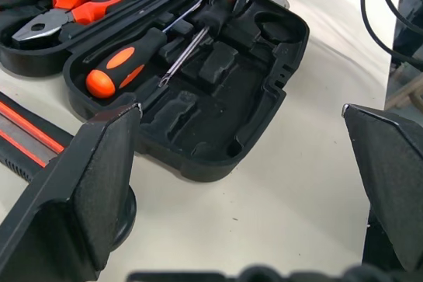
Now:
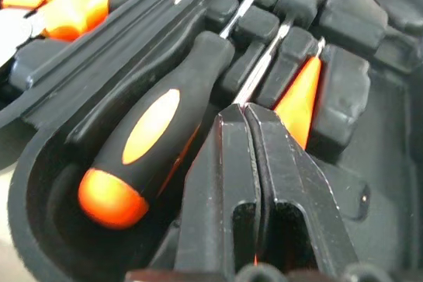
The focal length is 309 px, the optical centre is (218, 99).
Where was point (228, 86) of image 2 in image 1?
[161, 54]
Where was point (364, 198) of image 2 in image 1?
[221, 111]
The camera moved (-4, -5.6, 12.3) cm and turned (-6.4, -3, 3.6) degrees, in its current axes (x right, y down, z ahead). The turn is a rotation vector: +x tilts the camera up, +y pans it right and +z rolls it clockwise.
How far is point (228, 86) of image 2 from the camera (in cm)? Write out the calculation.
In image 1: (161, 54)
Lens distortion: small
With the camera's turn undone = (161, 54) rotated by (6.4, 3, -3.6) degrees = (173, 22)
Parallax in y = 22 - 86 = -64 px
Pixels from centre = 22 - 99 = -77 px
Depth = (focal length · move down - pixels from centre · move ahead) / parallax = (309 · (-5.6) - (-77) · 12.3) / (-64) = (-1730.4 - (-947.1)) / (-64) = -783.3 / (-64) = 12.2 cm
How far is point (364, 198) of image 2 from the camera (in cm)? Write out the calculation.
In image 1: (221, 111)
Lens distortion: small
With the camera's turn undone = (221, 111) rotated by (6.4, 3, -3.6) degrees = (237, 76)
Parallax in x = 237 - 364 = -127 px
Pixels from centre = 237 - 218 = 19 px
Depth = (focal length · move right - pixels from centre · move ahead) / parallax = (309 · (-4) - 19 · 12.3) / (-127) = (-1236 - 233.7) / (-127) = -1469.7 / (-127) = 11.6 cm
